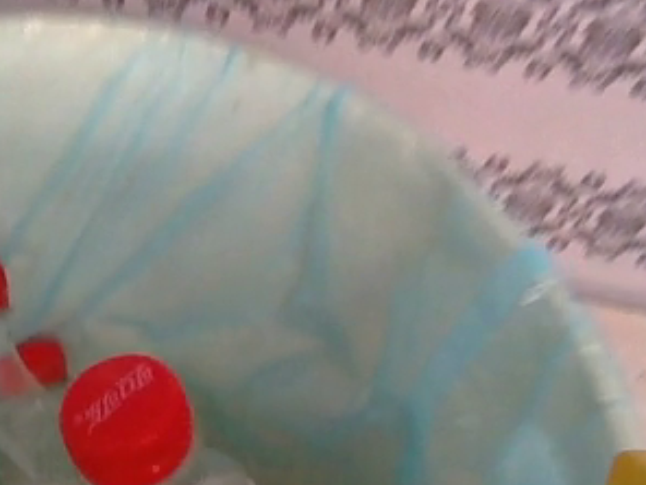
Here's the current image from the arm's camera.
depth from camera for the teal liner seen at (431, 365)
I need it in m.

Approx. 0.250 m.

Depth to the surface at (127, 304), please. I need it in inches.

Approx. 12.5 in.

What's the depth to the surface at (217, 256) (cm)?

Approx. 29.8 cm.

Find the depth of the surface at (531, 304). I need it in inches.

Approx. 8.6 in.

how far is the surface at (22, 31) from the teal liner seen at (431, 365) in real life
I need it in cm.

Approx. 15.6 cm.

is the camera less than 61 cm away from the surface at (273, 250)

Yes.

